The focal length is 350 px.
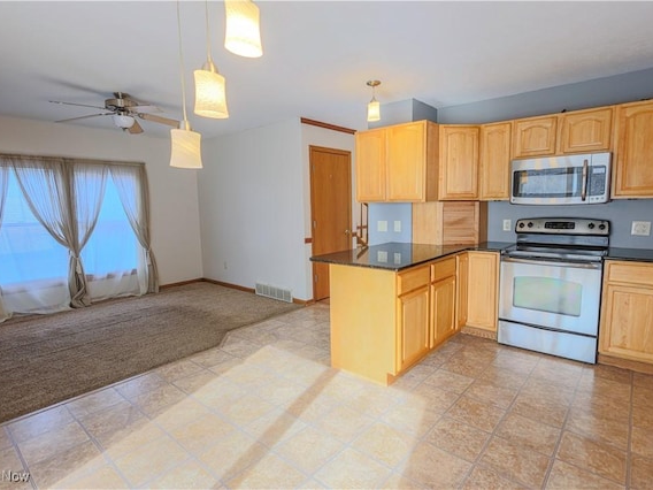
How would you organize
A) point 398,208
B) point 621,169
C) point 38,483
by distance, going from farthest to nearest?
point 398,208, point 621,169, point 38,483

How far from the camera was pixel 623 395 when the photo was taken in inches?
96.3

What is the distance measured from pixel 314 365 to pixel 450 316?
1.35 m

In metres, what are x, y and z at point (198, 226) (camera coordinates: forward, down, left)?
(6.45, -0.34, 2.31)

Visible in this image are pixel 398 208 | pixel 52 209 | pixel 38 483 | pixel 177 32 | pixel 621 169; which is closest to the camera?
pixel 38 483

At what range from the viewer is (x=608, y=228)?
3.14 m

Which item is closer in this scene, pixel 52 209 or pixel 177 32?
pixel 177 32

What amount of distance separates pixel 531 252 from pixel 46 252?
18.9 feet

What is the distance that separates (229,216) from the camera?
585 centimetres

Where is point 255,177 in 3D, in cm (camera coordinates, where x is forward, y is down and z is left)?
(530, -100, 105)

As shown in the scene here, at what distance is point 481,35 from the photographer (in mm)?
2349

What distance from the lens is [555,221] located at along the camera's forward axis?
132 inches

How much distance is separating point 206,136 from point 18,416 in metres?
4.51

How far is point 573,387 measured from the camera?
2565mm

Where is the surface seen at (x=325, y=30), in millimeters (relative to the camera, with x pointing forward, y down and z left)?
(2288, -1384, 2)

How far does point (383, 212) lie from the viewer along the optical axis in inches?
161

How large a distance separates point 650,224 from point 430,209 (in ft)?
6.09

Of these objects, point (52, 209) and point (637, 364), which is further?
point (52, 209)

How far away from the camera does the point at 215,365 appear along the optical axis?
10.1 ft

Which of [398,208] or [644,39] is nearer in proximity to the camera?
[644,39]

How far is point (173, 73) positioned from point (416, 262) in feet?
8.44

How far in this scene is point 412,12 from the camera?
2.06 meters

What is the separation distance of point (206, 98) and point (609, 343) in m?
3.40
